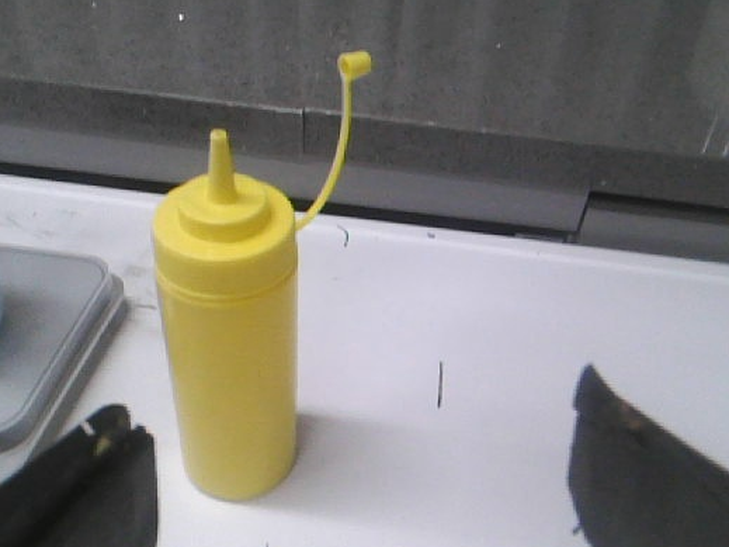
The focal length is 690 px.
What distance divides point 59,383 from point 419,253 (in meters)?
0.278

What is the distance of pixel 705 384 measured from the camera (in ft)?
1.510

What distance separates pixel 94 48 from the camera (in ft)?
1.897

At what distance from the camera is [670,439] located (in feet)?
0.284

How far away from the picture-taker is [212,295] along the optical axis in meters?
0.279

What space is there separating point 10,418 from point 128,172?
0.277 metres

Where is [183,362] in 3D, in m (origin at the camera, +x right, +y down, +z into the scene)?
(-0.081, 0.040, 0.309)

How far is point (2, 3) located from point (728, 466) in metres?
0.699

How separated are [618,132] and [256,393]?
0.346m

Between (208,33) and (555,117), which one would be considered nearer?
(555,117)

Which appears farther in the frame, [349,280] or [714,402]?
[349,280]

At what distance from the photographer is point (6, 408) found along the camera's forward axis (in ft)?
1.190

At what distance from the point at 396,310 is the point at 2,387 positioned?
0.834 feet

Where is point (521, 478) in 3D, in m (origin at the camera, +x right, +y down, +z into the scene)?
(0.088, 0.115, 0.396)

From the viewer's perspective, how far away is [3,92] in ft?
1.762

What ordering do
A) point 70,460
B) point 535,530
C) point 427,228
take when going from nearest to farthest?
point 70,460
point 535,530
point 427,228

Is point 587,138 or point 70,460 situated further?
point 587,138

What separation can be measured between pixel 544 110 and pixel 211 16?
0.328 m

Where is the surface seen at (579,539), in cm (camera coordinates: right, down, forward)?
(11.2, 13.8, 37.0)

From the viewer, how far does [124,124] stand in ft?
1.781

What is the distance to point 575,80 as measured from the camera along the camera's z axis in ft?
1.916

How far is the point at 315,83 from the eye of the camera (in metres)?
0.554

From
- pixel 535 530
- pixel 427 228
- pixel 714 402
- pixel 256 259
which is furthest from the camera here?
pixel 427 228
